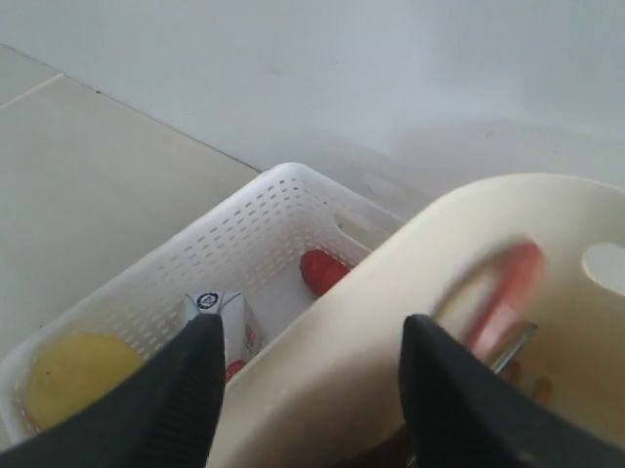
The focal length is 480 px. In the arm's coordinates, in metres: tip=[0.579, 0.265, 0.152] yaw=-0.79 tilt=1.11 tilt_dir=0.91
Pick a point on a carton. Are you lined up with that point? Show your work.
Carton: at (234, 330)
Spot straight below the gripper: below the picture
Error right in the picture ≈ -0.085 m
Error up in the picture ≈ 0.094 m
Picture right, in the arm's axes = (cos(yaw), sin(yaw)) = (cos(-0.79), sin(-0.79)) = (0.704, -0.710)
Picture up, in the arm's axes = (-sin(yaw), cos(yaw)) = (0.710, 0.704)
Move = error right * picture right + error up * picture up = -0.085 * (0.704, -0.710) + 0.094 * (0.710, 0.704) = (0.007, 0.127) m
Goal = tip + move = (0.579, 0.265) + (0.007, 0.127) = (0.586, 0.392) m
Distance to move = sqrt(0.007^2 + 0.127^2) = 0.127 m
Lined up (within 0.02 m)? 0.127 >= 0.02, so no
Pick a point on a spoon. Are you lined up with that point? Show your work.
Spoon: at (503, 292)
Spot straight below the gripper: below the picture
Error right in the picture ≈ 0.070 m
Error up in the picture ≈ 0.078 m
Picture right, in the arm's axes = (cos(yaw), sin(yaw)) = (cos(-0.79), sin(-0.79)) = (0.704, -0.710)
Picture up, in the arm's axes = (-sin(yaw), cos(yaw)) = (0.710, 0.704)
Move = error right * picture right + error up * picture up = 0.070 * (0.704, -0.710) + 0.078 * (0.710, 0.704) = (0.105, 0.005) m
Goal = tip + move = (0.579, 0.265) + (0.105, 0.005) = (0.684, 0.270) m
Distance to move = sqrt(0.105^2 + 0.005^2) = 0.105 m
Lined up (within 0.02 m)? 0.105 >= 0.02, so no
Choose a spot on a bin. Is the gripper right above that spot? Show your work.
Bin: at (391, 321)
Spot straight below the gripper: below the picture
Error right in the picture ≈ 0.015 m
Error up in the picture ≈ 0.053 m
Picture right, in the arm's axes = (cos(yaw), sin(yaw)) = (cos(-0.79), sin(-0.79)) = (0.704, -0.710)
Picture up, in the arm's axes = (-sin(yaw), cos(yaw)) = (0.710, 0.704)
Move = error right * picture right + error up * picture up = 0.015 * (0.704, -0.710) + 0.053 * (0.710, 0.704) = (0.048, 0.027) m
Goal = tip + move = (0.579, 0.265) + (0.048, 0.027) = (0.627, 0.292) m
Distance to move = sqrt(0.048^2 + 0.027^2) = 0.055 m
Lined up (within 0.02 m)? 0.055 >= 0.02, so no
